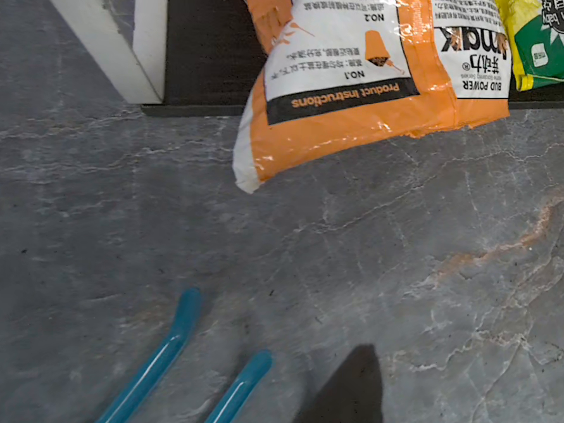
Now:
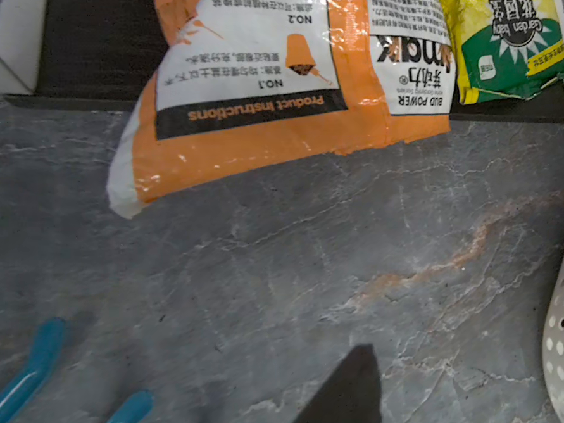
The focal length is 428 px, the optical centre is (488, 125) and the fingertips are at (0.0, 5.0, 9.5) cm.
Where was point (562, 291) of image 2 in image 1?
out of view
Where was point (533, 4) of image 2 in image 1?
out of view
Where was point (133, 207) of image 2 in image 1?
[254, 183]
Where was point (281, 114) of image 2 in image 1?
[365, 100]
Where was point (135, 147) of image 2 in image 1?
[252, 132]
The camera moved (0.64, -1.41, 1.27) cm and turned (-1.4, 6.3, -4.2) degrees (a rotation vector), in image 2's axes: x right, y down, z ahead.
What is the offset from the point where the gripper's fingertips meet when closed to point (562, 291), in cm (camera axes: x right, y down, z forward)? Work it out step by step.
Same point in image 1: out of view, so can't triangulate
Depth ~ 25.4 cm
Right of the camera ~ 4.4 cm
Down from the camera ~ 9.2 cm
From the fingertips = (right, down, depth) - fingertips = (4.4, 9.2, 25.4) - (0.0, 5.0, 9.5) = (4.4, 4.2, 15.9) cm
Between the fingers? no
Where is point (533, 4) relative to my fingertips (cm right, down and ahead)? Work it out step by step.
Same point in image 1: out of view, so can't triangulate
Depth ~ 28.7 cm
Right of the camera ~ 3.1 cm
Down from the camera ~ -7.6 cm
From the fingertips = (right, down, depth) - fingertips = (3.1, -7.6, 28.7) - (0.0, 5.0, 9.5) = (3.1, -12.6, 19.2) cm
Between the fingers? no
